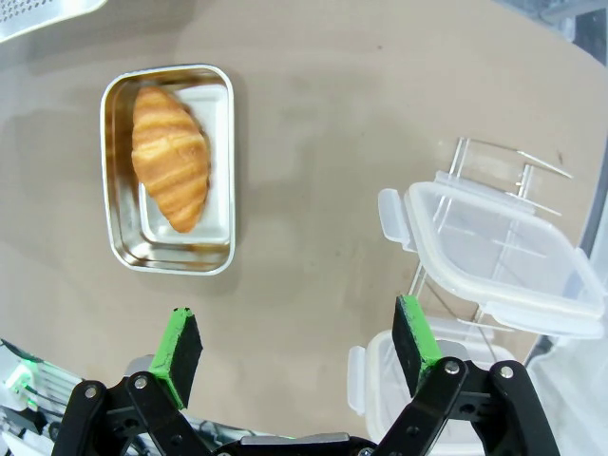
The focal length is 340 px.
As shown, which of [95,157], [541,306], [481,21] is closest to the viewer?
[541,306]

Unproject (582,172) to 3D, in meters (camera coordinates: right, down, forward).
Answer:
(0.335, -0.076, 0.321)

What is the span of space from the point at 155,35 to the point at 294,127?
185mm

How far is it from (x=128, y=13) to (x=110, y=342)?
16.03 inches

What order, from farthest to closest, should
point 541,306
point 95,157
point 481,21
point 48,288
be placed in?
1. point 48,288
2. point 95,157
3. point 481,21
4. point 541,306

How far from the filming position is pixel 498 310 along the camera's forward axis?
194mm

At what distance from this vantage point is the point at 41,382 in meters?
0.583

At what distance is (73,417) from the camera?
6.9 centimetres

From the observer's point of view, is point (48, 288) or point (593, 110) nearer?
point (593, 110)

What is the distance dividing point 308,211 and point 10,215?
0.416m

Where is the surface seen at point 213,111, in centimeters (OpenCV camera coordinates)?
(-9.4, -12.1, 31.8)

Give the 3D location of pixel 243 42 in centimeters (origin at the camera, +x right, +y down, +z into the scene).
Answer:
(-6.3, -19.0, 30.0)

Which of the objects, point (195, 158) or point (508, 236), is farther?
point (508, 236)

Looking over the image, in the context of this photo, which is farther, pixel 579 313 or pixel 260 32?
pixel 260 32

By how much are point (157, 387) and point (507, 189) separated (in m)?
0.368

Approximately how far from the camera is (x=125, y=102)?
12.16 inches

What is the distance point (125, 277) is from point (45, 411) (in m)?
0.653

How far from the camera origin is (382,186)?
333 millimetres

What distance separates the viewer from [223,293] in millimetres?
367

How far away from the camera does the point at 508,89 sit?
303 mm

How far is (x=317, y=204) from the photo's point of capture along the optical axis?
0.340 m

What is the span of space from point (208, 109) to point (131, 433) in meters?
0.300

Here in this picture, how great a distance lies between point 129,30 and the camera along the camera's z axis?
295 millimetres
